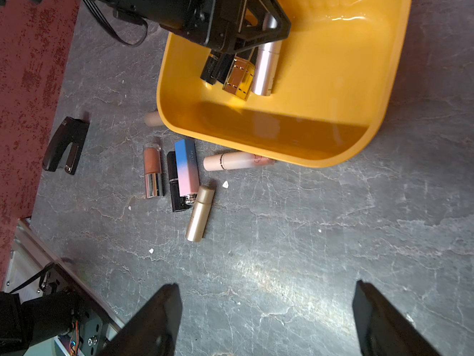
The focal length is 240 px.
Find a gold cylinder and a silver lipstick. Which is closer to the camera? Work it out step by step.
Gold cylinder: at (200, 214), depth ≈ 29.7 cm
Silver lipstick: at (266, 62), depth ≈ 26.4 cm
Compare the depths: 26.4 < 29.7
Closer to the camera: silver lipstick
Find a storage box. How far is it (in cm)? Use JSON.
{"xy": [405, 6], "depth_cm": 16.6}
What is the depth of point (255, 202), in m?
0.282
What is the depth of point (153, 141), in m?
0.379
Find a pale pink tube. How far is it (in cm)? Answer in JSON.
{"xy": [237, 161], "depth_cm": 27.9}
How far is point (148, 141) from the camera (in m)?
0.385
